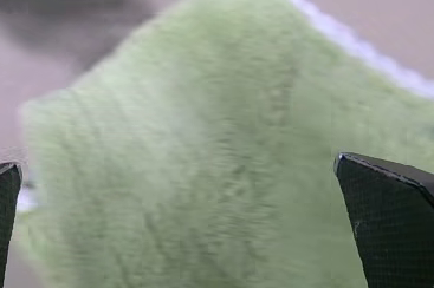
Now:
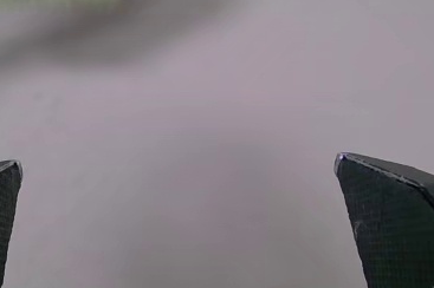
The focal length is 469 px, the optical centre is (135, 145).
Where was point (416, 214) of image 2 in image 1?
on the gripper
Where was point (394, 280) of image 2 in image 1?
on the gripper
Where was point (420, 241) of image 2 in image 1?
on the gripper
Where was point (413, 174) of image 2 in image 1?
on the gripper
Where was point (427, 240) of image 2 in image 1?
on the gripper
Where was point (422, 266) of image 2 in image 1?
on the gripper
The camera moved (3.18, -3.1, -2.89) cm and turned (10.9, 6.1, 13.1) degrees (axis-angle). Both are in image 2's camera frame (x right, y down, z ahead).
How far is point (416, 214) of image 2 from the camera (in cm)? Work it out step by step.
In image 1: it moves with the camera, so can't triangulate
Estimated depth ≈ 7.4 cm
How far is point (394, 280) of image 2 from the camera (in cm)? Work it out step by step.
In image 1: it moves with the camera, so can't triangulate
Estimated depth ≈ 8.0 cm
